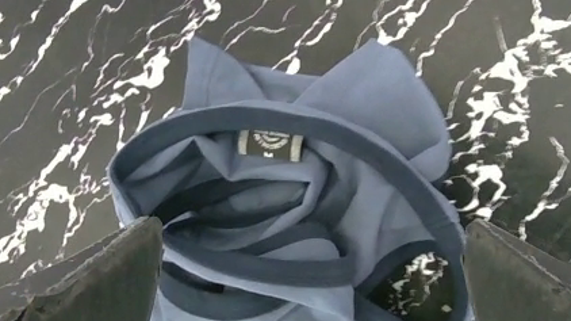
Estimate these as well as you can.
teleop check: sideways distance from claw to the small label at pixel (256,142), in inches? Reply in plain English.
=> With respect to the gripper tips, the lateral displacement of the small label at pixel (256,142) is 1.3 in left.
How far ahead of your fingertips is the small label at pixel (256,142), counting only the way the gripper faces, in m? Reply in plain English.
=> In the gripper's forward direction, the gap from the tips to the small label at pixel (256,142) measures 0.145 m.
